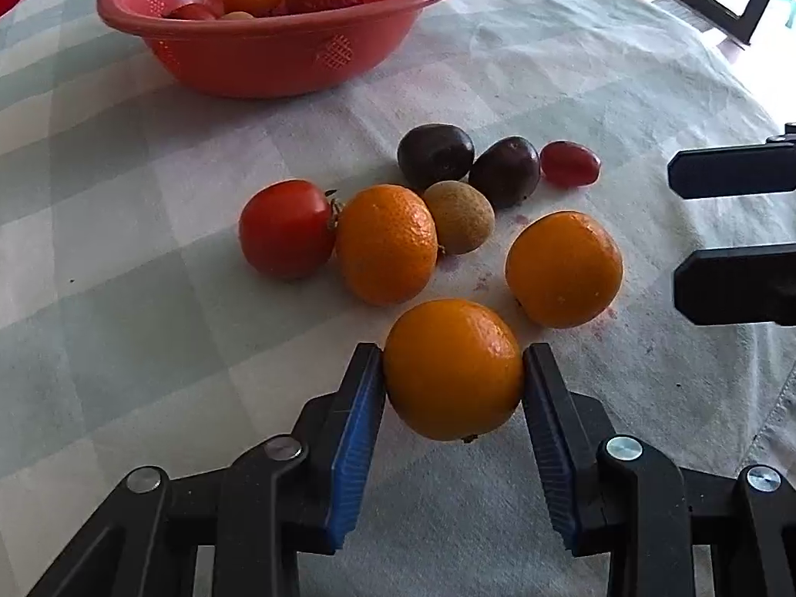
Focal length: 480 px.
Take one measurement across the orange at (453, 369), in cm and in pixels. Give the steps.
Actual size: about 3.6 cm
Edge pixels: (447, 298), (460, 440)
Size in the image = sqrt((460 - 447)^2 + (440 - 298)^2) = 143 px
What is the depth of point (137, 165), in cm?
18.1
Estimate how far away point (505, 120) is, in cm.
23.7
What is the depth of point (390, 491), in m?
0.124
